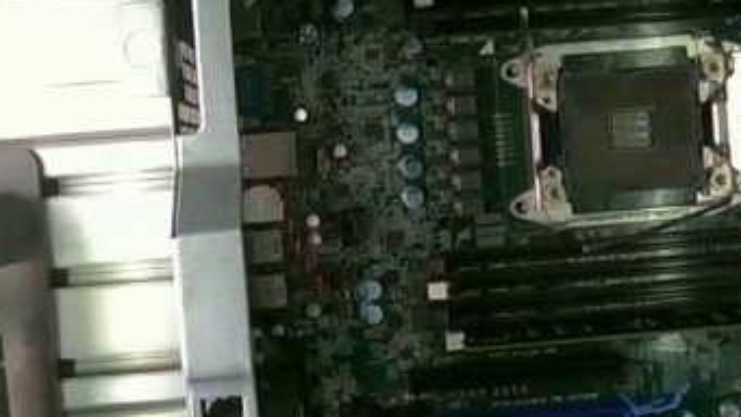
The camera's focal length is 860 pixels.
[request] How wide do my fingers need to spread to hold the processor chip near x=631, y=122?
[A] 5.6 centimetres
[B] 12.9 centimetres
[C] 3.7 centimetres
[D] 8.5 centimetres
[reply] [A] 5.6 centimetres
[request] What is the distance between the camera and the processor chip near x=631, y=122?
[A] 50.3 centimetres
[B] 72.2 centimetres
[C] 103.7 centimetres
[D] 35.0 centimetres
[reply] [D] 35.0 centimetres
